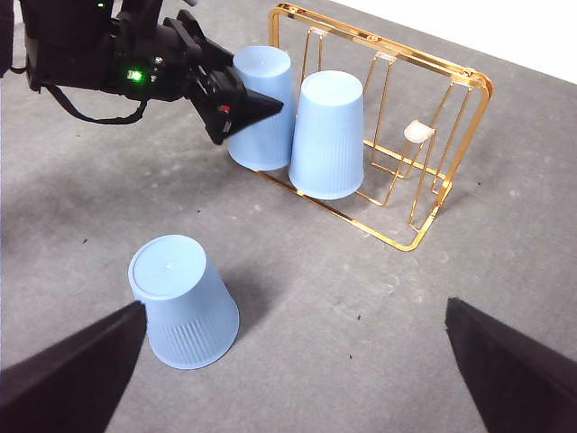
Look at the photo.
Where in the image can you see a desk cup? [179, 311]
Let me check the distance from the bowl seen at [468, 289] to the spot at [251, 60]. I don't see a bowl.
